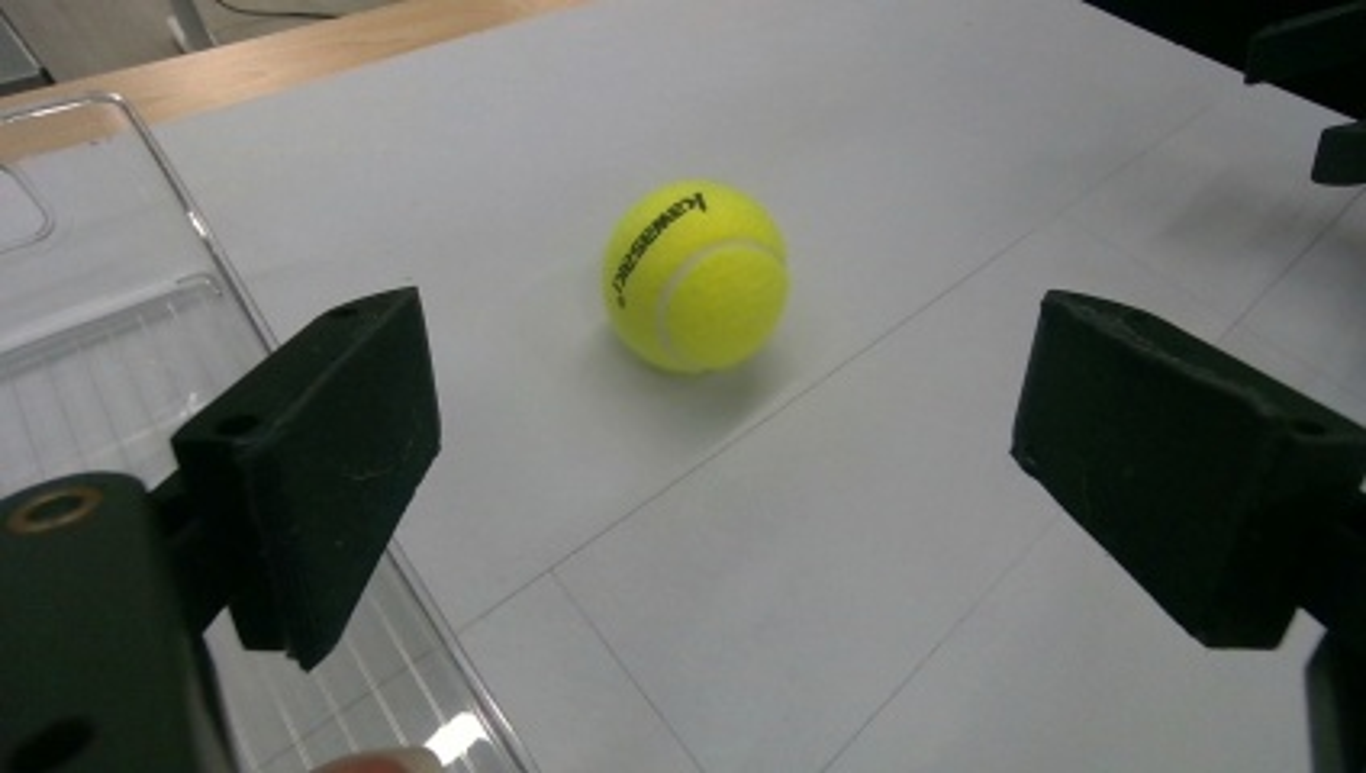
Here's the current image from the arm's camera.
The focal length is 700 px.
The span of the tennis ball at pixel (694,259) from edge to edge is 6.2 cm.
